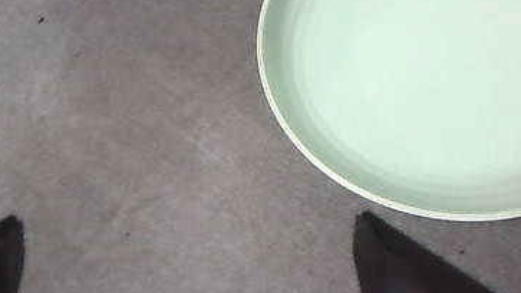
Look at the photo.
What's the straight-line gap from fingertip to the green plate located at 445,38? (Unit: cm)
27.3 cm.

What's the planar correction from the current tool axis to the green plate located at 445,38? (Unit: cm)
13.9 cm to the right, 3.4 cm down.

